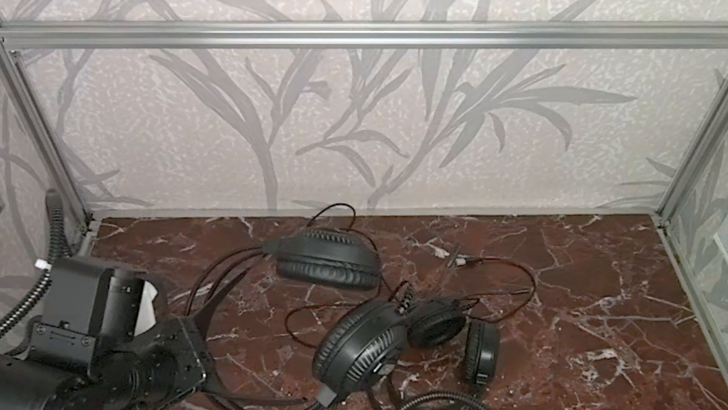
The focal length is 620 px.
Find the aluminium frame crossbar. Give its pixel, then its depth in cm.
(12, 35), 95.7 cm
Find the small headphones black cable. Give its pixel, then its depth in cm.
(460, 261), 115.1 cm
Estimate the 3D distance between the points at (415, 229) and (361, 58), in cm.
35.0
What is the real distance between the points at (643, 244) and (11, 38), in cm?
116.5
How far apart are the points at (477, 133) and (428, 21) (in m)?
0.25
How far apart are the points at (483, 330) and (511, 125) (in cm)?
41.2
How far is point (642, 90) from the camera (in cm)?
107.6
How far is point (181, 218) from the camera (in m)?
1.23
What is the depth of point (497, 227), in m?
1.22
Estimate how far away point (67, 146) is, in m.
1.14
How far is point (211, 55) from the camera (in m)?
1.01
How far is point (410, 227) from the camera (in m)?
1.22
